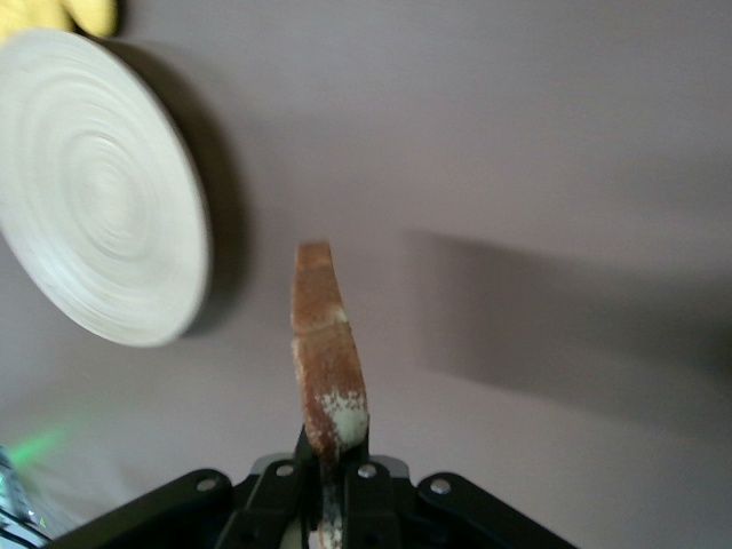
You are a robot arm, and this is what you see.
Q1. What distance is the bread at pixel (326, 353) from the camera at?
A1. The estimated depth of the bread at pixel (326, 353) from the camera is 128 mm.

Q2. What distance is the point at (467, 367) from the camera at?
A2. The estimated depth of the point at (467, 367) from the camera is 357 mm.

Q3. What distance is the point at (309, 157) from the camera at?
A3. The estimated depth of the point at (309, 157) from the camera is 345 mm.

